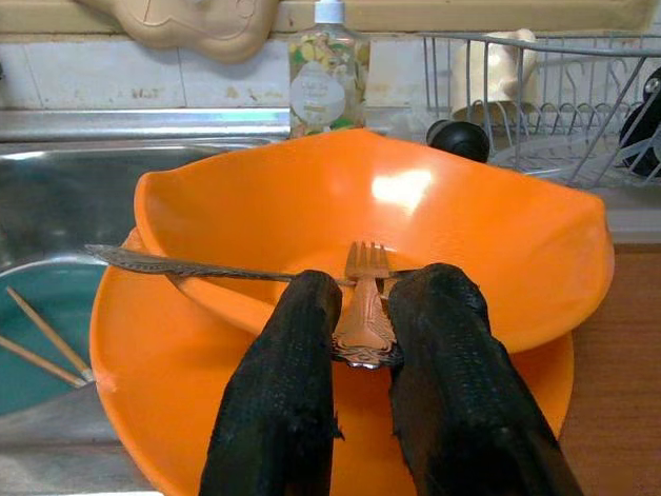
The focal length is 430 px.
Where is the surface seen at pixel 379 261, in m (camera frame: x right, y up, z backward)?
(0.028, -0.008, -0.240)

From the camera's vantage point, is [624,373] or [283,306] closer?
[283,306]

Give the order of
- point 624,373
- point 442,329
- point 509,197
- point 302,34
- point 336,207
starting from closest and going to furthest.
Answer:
point 442,329
point 624,373
point 509,197
point 336,207
point 302,34

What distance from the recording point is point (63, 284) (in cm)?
38.0

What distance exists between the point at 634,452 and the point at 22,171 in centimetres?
57.1

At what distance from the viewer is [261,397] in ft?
0.20

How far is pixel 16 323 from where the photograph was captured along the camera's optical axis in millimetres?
347

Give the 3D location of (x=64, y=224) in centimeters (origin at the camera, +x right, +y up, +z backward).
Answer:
(-31.1, 2.7, -49.1)

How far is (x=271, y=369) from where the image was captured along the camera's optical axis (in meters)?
0.07

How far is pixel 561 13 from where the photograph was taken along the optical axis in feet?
1.64

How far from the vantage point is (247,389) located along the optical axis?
2.52 inches

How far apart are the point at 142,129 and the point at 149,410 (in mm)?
442

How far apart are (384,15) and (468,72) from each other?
146 millimetres

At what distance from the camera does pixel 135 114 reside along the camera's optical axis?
52.4 cm

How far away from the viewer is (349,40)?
38.6 cm

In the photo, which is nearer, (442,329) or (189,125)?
(442,329)

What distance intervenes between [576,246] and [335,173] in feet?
0.46
